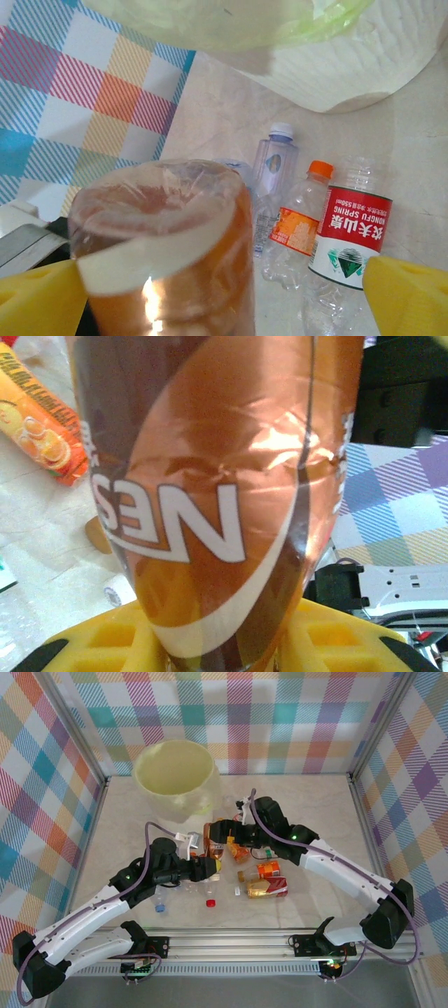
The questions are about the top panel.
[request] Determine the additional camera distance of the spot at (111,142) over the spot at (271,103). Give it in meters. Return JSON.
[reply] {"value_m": 0.191}
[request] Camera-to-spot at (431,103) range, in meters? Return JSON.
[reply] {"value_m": 0.288}
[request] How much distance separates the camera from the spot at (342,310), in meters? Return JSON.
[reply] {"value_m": 0.306}
